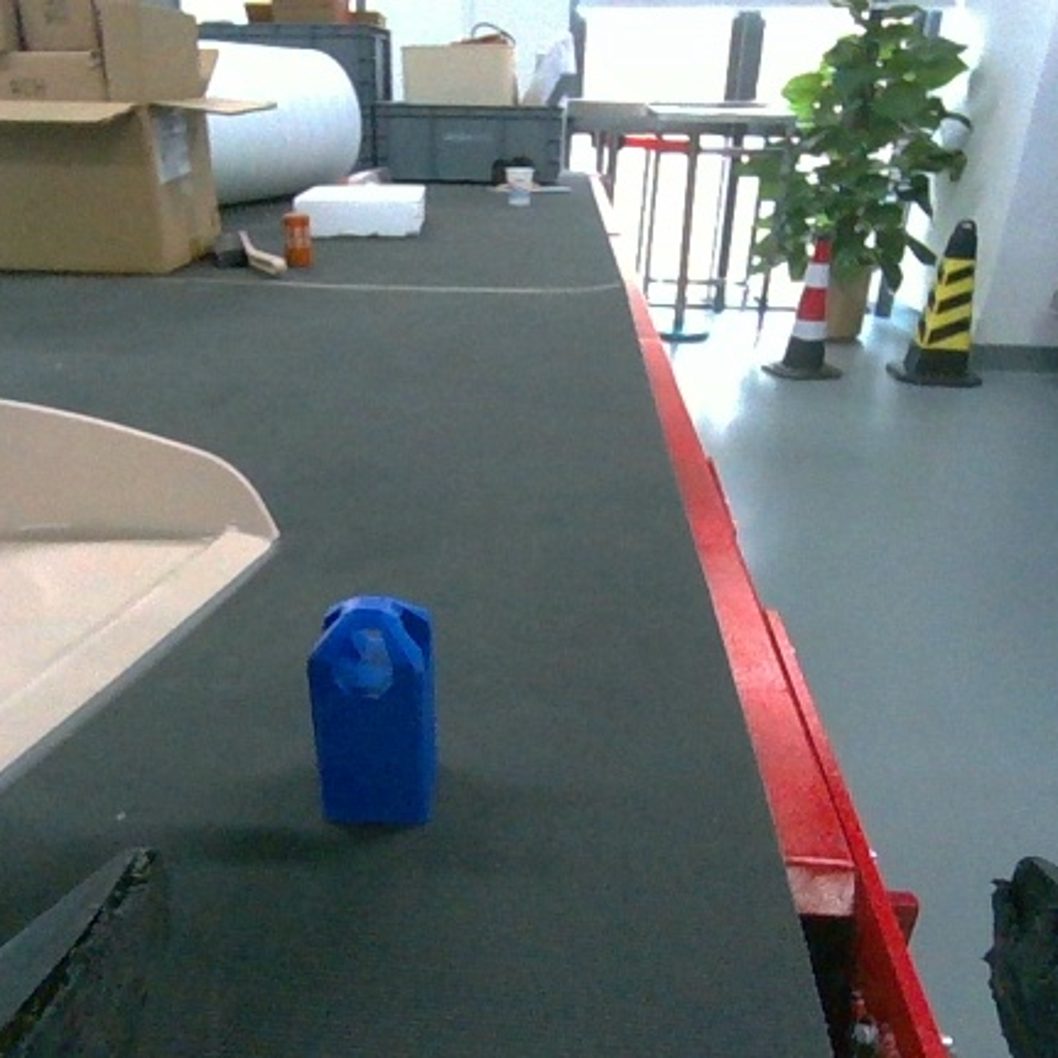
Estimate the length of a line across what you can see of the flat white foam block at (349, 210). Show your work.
Physical size ≈ 24.1 cm
Endpoints: (303, 212), (423, 209)
Size in pixels = √((423 - 303)² + (212 - 209)²) = 120 px
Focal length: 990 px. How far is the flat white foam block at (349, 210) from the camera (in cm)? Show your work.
Depth = focal length · physical size / size in pixels = 990 · 24.1 / 120 = 198.8 cm
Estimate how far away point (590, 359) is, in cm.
113.7
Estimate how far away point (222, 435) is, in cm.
89.7
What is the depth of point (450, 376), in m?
1.070
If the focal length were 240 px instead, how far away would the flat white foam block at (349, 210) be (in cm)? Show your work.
Depth = focal length · physical size / size in pixels = 240 · 24.1 / 120 = 48.2 cm
